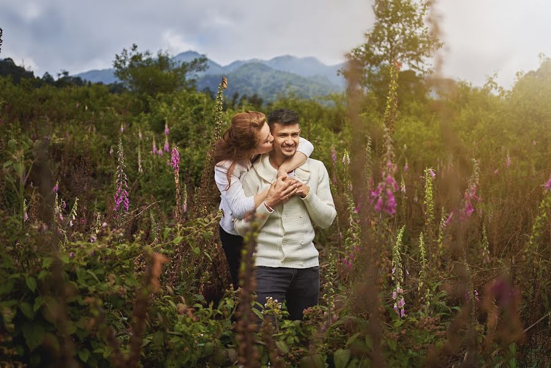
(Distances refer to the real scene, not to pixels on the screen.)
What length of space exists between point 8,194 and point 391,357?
509 centimetres

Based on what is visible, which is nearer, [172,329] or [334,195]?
[172,329]

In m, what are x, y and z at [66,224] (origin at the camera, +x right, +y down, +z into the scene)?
(-1.44, 0.28, 3.38)

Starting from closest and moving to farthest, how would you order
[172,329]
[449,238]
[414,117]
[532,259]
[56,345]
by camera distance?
[56,345] → [172,329] → [532,259] → [449,238] → [414,117]

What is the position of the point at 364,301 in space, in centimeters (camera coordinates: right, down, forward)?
(35, 47, 195)

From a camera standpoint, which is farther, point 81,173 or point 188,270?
point 81,173

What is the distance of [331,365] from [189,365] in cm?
65

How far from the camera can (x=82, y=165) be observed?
5.69 metres

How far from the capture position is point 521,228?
4527 mm

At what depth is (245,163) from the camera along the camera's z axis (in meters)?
3.09

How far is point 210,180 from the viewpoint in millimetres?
3223

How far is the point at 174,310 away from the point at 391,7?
25.4 meters

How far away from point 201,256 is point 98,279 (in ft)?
4.32

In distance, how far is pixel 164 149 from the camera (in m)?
7.31

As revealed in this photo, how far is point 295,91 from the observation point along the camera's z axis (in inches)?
867

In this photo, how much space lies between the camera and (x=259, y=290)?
284 centimetres

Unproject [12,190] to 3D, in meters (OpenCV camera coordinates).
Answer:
(-3.10, 0.08, 5.76)

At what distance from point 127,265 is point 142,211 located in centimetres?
163

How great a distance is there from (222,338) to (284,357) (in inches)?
13.9

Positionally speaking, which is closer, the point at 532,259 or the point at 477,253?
the point at 532,259

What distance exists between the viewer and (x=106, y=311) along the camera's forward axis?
2.03 meters

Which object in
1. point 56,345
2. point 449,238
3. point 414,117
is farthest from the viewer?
point 414,117

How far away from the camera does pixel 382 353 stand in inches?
71.8
